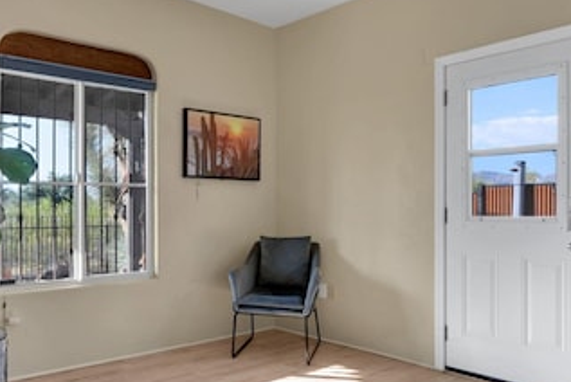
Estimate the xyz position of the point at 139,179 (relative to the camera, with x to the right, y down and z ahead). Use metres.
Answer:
(-1.18, -0.09, 4.07)

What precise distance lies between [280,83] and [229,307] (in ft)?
7.01

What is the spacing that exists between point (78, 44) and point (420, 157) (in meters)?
2.63

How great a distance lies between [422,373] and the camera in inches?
151

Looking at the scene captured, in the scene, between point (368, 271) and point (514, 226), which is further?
point (368, 271)

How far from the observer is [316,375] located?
3648mm

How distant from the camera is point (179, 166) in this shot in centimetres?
423

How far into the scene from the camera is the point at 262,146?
4953mm

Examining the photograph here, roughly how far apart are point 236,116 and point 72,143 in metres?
1.54

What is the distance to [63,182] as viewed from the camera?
141 inches

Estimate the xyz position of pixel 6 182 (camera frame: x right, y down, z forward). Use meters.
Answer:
(-1.86, -0.05, 3.24)

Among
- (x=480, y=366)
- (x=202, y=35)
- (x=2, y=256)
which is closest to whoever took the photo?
(x=2, y=256)

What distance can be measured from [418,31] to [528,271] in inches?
72.3

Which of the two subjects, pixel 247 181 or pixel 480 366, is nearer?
pixel 480 366

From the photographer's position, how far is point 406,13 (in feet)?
13.7

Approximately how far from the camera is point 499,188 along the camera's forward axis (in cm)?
374

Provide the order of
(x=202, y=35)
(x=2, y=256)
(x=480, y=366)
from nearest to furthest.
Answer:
(x=2, y=256)
(x=480, y=366)
(x=202, y=35)

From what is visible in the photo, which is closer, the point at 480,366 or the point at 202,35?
the point at 480,366

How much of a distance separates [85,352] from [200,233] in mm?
1345

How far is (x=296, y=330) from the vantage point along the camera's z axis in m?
4.87

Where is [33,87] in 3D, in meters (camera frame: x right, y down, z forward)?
(-1.76, -0.72, 3.45)

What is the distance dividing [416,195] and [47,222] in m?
2.69

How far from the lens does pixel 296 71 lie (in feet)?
16.2
